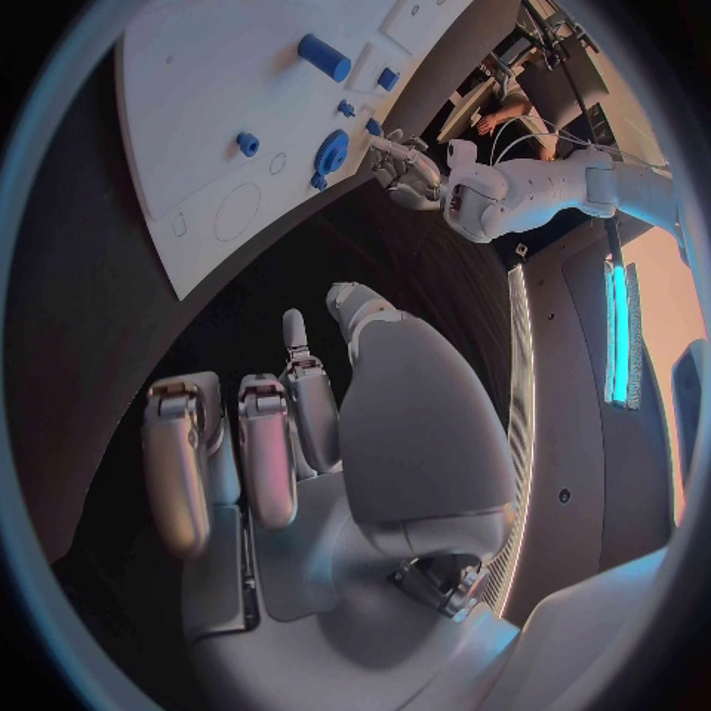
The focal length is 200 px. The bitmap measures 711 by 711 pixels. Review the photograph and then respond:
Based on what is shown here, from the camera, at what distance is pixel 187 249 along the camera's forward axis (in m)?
0.14

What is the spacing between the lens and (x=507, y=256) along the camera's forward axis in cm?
234.6

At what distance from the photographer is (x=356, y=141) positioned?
26.8cm

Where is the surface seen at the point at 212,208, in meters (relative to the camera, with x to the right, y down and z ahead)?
(-0.130, -0.111, 0.142)

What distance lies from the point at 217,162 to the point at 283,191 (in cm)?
14.2

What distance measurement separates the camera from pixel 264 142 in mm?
136

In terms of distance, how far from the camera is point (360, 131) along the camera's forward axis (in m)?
0.25

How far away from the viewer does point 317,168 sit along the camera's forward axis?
23.4 cm

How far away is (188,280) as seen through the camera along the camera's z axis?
17.5 centimetres

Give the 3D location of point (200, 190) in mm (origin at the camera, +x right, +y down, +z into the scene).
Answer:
(-125, -110, 115)

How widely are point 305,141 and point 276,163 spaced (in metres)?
0.05

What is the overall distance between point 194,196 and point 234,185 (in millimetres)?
46

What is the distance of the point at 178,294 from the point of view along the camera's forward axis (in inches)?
6.83

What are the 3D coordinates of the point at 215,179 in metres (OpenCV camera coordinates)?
(-0.113, -0.117, 0.118)

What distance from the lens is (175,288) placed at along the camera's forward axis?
0.16m
